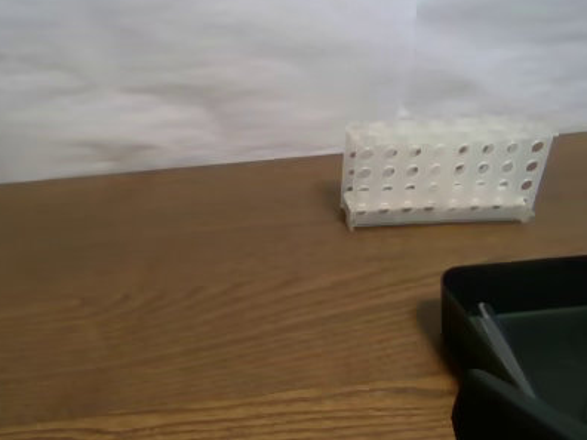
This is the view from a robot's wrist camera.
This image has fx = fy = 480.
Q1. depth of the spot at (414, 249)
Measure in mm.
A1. about 466 mm

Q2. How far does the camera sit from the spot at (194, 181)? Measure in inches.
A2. about 23.2 in

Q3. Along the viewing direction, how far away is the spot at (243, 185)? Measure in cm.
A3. about 57.8 cm

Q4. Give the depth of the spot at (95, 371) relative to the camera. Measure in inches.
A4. about 12.5 in

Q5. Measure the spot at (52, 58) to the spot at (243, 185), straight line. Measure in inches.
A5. about 10.6 in

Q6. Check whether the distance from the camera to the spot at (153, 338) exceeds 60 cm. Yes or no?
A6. no

